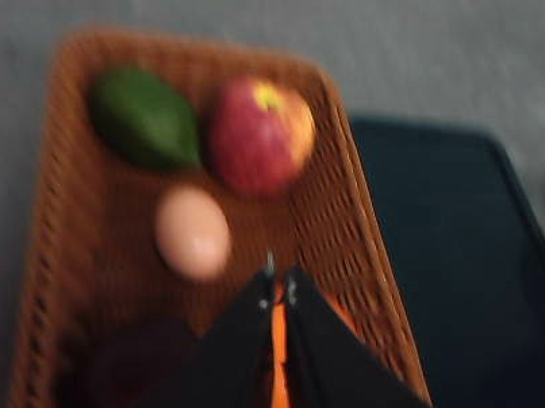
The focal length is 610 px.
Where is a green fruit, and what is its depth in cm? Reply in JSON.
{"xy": [139, 114], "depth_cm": 38.4}
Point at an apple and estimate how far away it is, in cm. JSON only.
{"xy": [260, 127], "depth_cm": 38.4}
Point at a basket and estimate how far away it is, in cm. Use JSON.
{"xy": [98, 276], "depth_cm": 35.9}
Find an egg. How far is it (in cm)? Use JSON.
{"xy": [191, 227], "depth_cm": 35.5}
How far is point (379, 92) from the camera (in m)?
0.57
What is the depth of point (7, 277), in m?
0.35
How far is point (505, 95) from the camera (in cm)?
63.3
